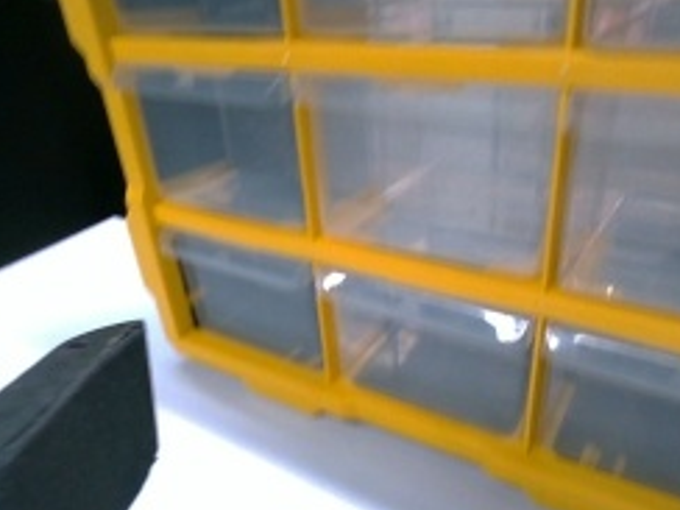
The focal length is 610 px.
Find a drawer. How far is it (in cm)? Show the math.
Location: (436, 149)
Endpoints: (422, 255), (431, 85)
Span in the image = sqrt((431 - 422)^2 + (255 - 85)^2) = 170 px
Actual span ≈ 7.7 cm
Depth = focal length * actual span / span in the image = 610 * 7.7 / 170 = 27.6 cm
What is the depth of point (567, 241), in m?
0.24
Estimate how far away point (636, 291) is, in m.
0.23
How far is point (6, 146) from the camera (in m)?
1.25
